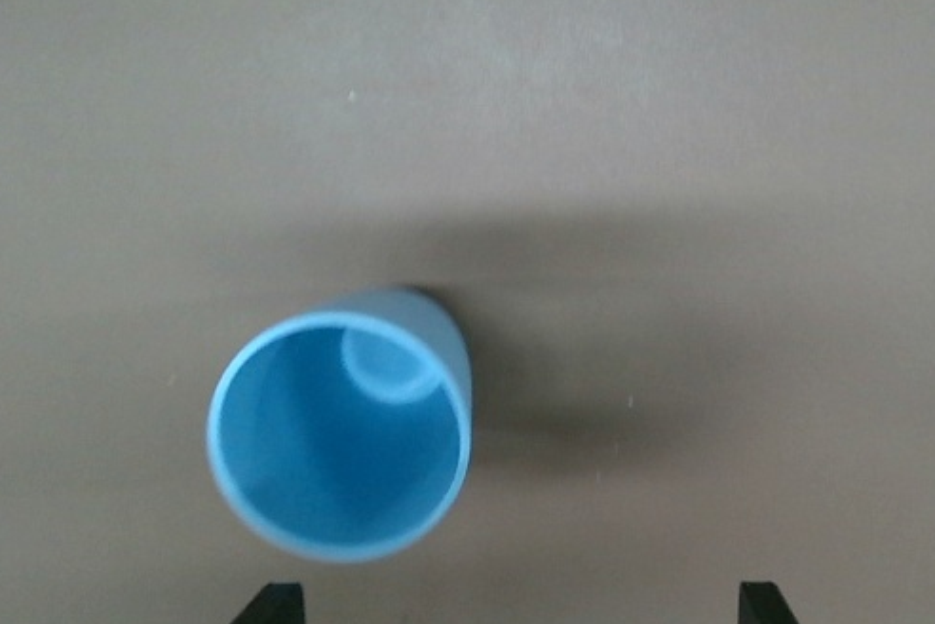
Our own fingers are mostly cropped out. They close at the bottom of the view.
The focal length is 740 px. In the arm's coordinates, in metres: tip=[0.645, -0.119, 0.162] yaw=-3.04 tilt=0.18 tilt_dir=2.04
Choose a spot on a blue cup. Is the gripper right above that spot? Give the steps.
Blue cup: pixel (325, 398)
Going straight down, the gripper lands at: (521, 360)
Gap right in the image: about -0.081 m
Gap up in the image: about -0.004 m
Image right, in the arm's axes = (cos(yaw), sin(yaw)) = (cos(-3.04), sin(-3.04)) = (-0.995, -0.101)
Image up, in the arm's axes = (-sin(yaw), cos(yaw)) = (0.101, -0.995)
Move = gap right * image right + gap up * image up = -0.081 * (-0.995, -0.101) + (-0.004) * (0.101, -0.995) = (0.080, 0.012) m
Target = tip + move = (0.645, -0.119) + (0.080, 0.012) = (0.725, -0.107) m
Distance to move = sqrt(0.080^2 + 0.012^2) = 0.081 m
Lined up (within 0.02 m)? 0.081 >= 0.02, so no
